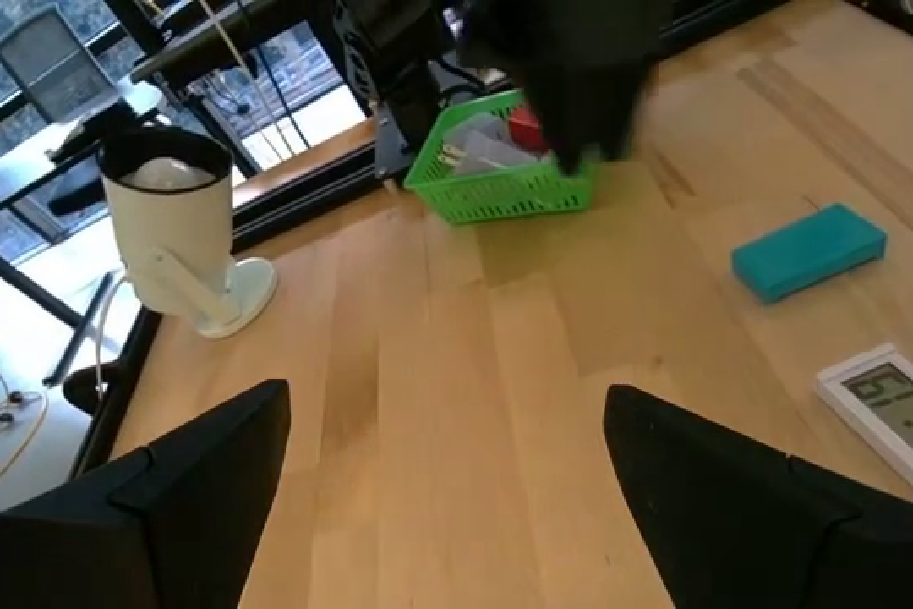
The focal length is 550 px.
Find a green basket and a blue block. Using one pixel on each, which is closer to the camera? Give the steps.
Green basket: pixel (518, 192), depth ≈ 42.1 cm
Blue block: pixel (830, 242), depth ≈ 29.3 cm
Compare the depths: 29.3 < 42.1
Closer: blue block
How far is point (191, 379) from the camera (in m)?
0.531
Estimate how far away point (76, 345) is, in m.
2.788
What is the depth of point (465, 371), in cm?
37.9
